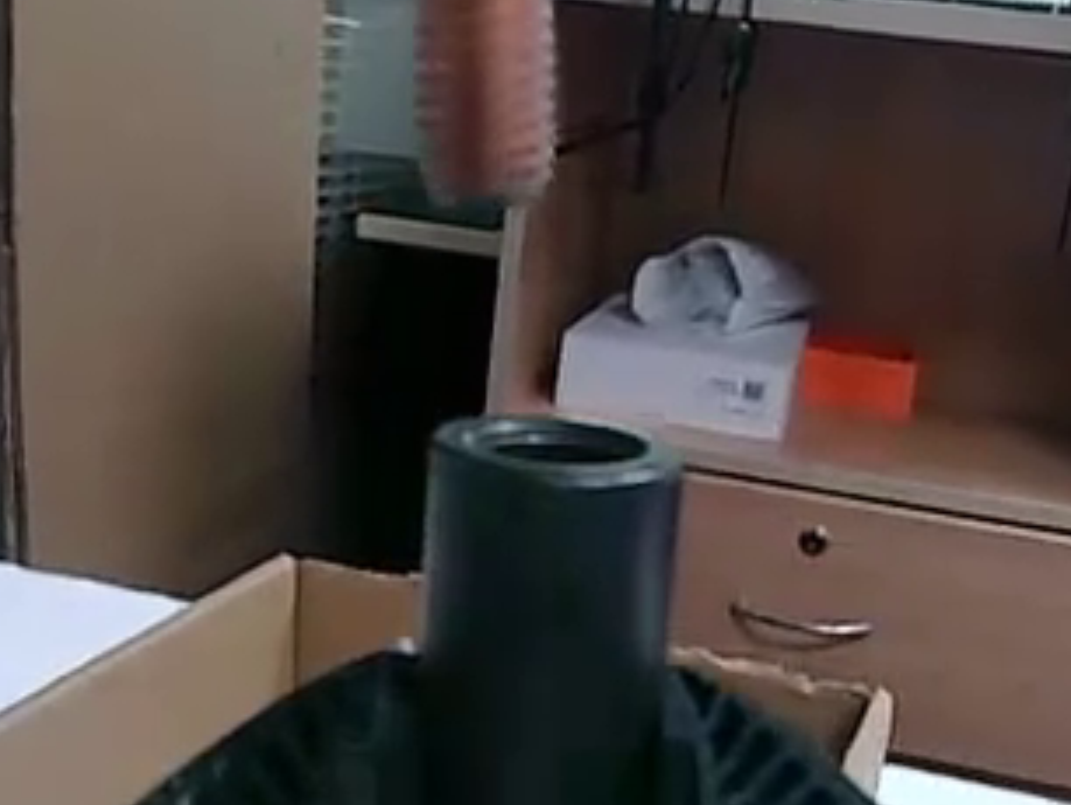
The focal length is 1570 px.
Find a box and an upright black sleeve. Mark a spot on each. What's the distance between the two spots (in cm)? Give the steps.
Box: at (12, 796), depth ≈ 29.8 cm
Upright black sleeve: at (551, 666), depth ≈ 11.8 cm
Gap across the image ≈ 11.5 cm
Depth gap = 29.8 - 11.8 = 18.0 cm
Total distance = sqrt(gap across the image^2 + depth gap^2) = sqrt(11.5^2 + 18.0^2) = 21.4 cm
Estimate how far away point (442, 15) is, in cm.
11.0
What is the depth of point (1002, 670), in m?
1.134
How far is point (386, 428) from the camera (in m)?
1.864
